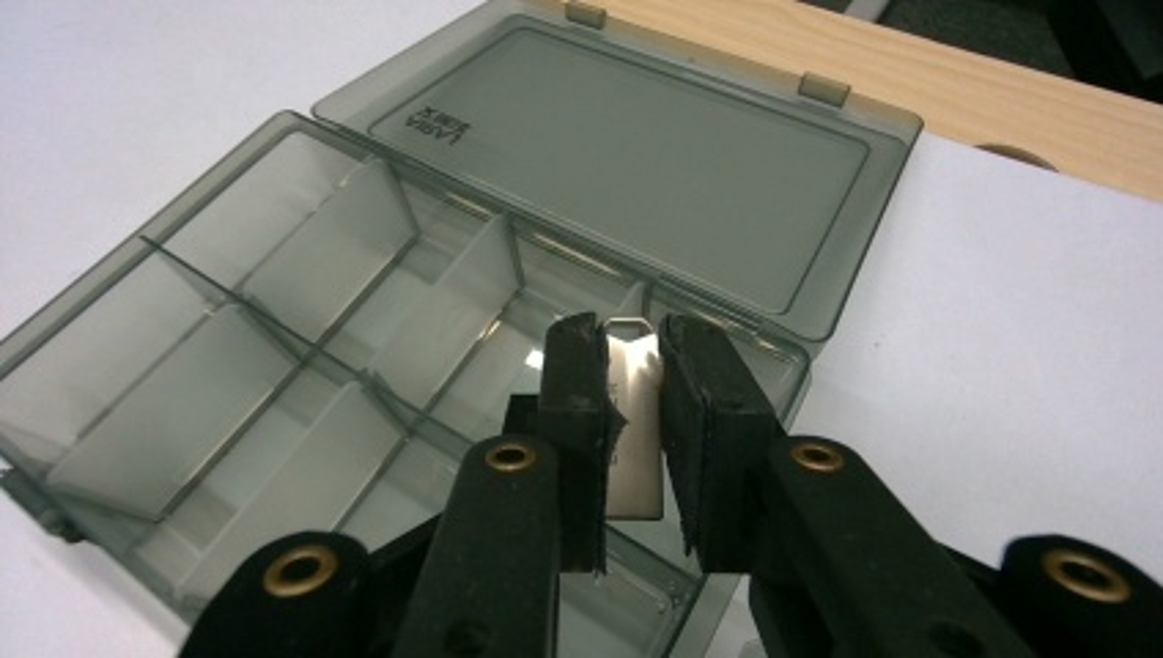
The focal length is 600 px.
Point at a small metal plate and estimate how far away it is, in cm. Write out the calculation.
Location: (632, 412)
Endpoints: (634, 338), (634, 519)
Size in pixels = 519 - 338 = 181 px
Actual size ≈ 2.7 cm
Distance from the camera = focal length · actual size / size in pixels = 600 · 2.7 / 181 = 9.0 cm
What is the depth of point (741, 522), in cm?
7.7
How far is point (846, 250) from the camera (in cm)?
20.5
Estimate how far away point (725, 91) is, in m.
0.254
